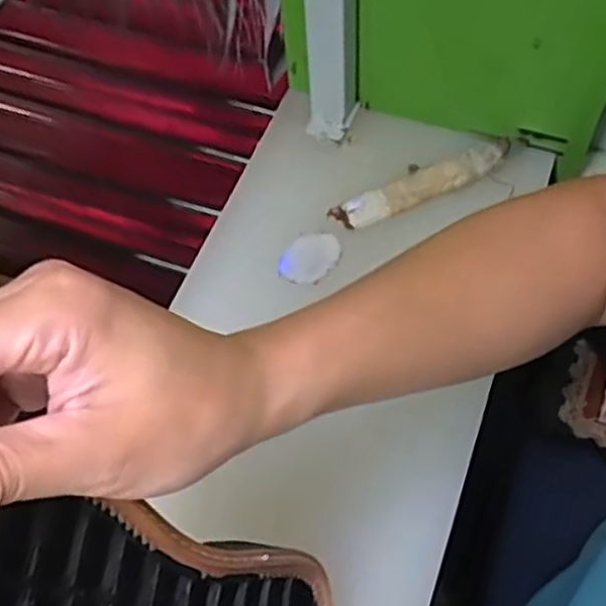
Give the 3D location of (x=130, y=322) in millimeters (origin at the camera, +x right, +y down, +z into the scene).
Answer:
(-57, 7, 249)

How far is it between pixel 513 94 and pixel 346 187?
17.2cm

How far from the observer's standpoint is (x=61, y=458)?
0.765 feet

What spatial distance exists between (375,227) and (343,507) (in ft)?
0.767

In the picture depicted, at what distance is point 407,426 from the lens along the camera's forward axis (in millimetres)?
433

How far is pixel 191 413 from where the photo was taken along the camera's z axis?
0.834 feet

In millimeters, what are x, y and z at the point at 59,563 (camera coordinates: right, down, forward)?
(-86, 92, 262)

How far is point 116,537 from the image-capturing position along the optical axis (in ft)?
0.927

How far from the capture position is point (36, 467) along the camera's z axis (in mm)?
228

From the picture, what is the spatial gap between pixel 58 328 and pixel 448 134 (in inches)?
17.99

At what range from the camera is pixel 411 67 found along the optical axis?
0.650 metres

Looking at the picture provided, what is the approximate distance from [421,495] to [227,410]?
0.708ft

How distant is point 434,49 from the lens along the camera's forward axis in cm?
62.1

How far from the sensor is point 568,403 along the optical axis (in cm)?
75.6

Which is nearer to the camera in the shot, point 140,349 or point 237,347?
point 140,349

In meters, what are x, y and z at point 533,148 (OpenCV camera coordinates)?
(0.189, -0.125, 0.602)

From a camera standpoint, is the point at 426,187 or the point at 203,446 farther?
the point at 426,187

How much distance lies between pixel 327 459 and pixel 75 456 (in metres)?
0.206

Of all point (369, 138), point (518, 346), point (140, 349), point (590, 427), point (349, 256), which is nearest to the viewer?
point (140, 349)

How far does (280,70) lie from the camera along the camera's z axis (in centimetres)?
65.8

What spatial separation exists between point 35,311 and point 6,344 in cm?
1.3

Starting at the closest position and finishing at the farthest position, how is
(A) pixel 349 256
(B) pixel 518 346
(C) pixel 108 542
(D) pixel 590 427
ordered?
(C) pixel 108 542
(B) pixel 518 346
(A) pixel 349 256
(D) pixel 590 427

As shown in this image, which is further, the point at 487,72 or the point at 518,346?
the point at 487,72
